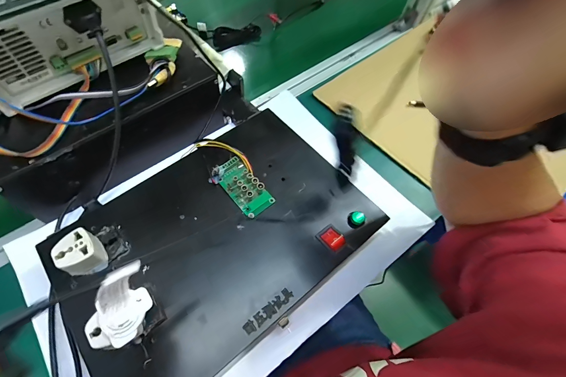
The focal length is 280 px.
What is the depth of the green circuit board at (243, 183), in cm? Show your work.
Opposite edges: (223, 163), (263, 211)
True size ~ 7.7 cm
Size in the image = sqrt((263 - 223)**2 + (211 - 163)**2) = 62 px
Distance = focal length * true size / size in the image = 280 * 7.7 / 62 = 34.8 cm
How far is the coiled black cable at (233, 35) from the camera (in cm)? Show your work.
Opposite edges: (212, 41), (260, 28)
True size ~ 10.7 cm
Size in the image = sqrt((260 - 212)**2 + (41 - 28)**2) = 50 px
Distance = focal length * true size / size in the image = 280 * 10.7 / 50 = 59.9 cm
